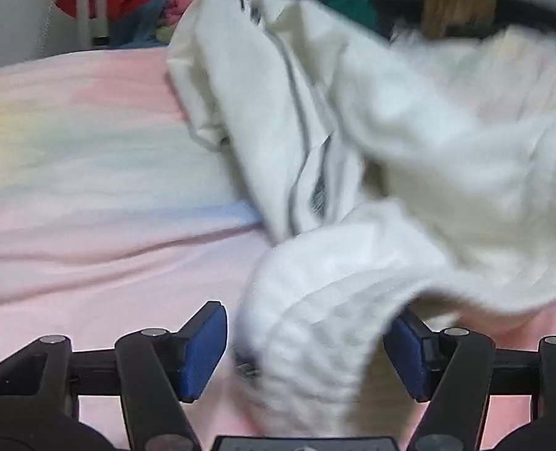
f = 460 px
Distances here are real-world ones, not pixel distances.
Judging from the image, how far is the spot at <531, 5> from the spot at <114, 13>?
Straight line: 65.5 in.
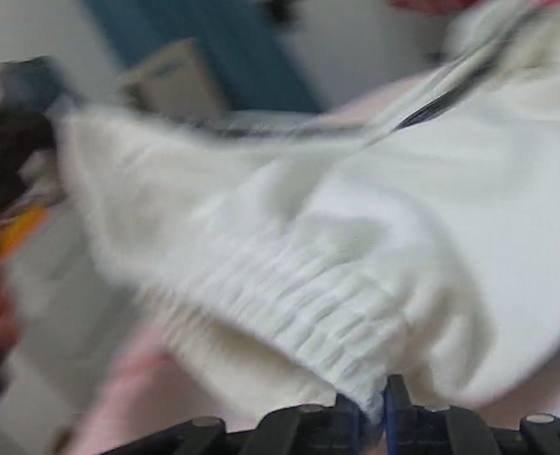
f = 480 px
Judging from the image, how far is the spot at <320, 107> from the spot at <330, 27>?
Straight line: 13.8 in.
